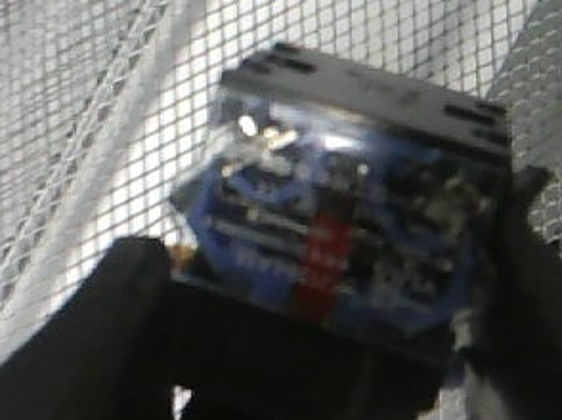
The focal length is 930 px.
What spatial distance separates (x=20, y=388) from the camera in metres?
0.085

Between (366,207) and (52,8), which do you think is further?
(52,8)

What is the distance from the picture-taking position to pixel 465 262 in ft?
0.355

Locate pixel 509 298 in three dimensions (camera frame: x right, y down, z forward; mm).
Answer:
(25, 10, 104)

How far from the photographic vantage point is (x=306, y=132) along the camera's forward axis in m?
0.109

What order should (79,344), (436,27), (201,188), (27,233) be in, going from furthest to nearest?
(27,233) → (436,27) → (201,188) → (79,344)

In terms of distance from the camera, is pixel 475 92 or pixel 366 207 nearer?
pixel 366 207

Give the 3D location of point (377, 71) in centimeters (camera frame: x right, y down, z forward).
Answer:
(1.4, -1.9, 13.1)

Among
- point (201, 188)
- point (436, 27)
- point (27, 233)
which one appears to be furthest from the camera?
point (27, 233)

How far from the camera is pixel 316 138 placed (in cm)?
10.9

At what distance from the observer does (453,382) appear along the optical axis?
0.398ft

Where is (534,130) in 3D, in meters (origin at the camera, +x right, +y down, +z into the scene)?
(0.076, -0.024, 0.280)

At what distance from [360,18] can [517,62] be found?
4.9 cm

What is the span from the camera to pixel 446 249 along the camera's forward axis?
108mm

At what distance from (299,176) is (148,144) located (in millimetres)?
184

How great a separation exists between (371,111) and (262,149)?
0.045 ft

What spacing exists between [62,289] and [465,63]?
0.140 meters

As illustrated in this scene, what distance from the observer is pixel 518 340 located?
0.322 ft

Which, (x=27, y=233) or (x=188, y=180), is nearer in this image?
(x=188, y=180)

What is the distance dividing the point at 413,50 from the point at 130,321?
7.60 inches

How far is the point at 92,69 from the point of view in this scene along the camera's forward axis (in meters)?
0.285

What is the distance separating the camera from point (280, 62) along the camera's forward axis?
12.4cm
